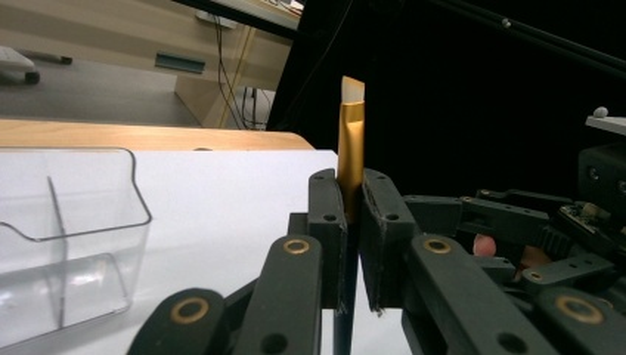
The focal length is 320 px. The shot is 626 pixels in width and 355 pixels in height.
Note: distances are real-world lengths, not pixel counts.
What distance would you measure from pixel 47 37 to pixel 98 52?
5.70 inches

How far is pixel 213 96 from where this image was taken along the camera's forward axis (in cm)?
166.8

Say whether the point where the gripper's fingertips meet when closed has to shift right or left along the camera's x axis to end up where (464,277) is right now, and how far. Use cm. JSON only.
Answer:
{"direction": "right", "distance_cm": 1.9}

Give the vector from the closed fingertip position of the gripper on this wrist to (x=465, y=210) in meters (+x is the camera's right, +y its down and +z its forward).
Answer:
(0.086, 0.013, 0.086)

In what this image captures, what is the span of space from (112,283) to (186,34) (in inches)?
53.66

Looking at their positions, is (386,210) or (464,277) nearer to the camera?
(464,277)

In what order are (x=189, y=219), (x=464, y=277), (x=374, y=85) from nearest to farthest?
1. (x=464, y=277)
2. (x=189, y=219)
3. (x=374, y=85)

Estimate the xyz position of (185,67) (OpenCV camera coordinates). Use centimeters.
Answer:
(-56.9, -48.9, 141.6)

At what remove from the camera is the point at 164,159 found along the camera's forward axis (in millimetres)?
396

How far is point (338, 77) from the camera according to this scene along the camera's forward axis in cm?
150.2

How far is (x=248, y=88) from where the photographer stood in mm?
1820

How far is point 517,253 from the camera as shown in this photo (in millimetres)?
195

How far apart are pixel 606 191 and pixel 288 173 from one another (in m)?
0.373

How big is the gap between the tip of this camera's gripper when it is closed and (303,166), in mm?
423

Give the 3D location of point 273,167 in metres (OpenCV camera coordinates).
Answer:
(-0.060, -0.015, 0.487)

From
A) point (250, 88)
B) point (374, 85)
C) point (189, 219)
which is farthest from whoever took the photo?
point (250, 88)

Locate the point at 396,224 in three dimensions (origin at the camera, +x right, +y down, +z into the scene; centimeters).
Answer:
(2.0, 1.1, 7.7)

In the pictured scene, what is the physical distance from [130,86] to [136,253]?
193.6 centimetres

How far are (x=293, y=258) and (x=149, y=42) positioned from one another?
146.6cm

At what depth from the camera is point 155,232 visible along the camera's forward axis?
0.298 meters

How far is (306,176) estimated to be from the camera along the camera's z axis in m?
0.506

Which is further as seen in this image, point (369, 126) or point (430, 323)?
point (369, 126)

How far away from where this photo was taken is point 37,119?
4.149 ft

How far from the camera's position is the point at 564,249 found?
178 millimetres

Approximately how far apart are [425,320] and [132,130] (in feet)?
1.586

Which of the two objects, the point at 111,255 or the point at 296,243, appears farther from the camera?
the point at 111,255

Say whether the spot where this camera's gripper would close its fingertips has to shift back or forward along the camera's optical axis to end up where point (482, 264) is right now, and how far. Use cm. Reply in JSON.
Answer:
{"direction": "forward", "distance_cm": 2.5}
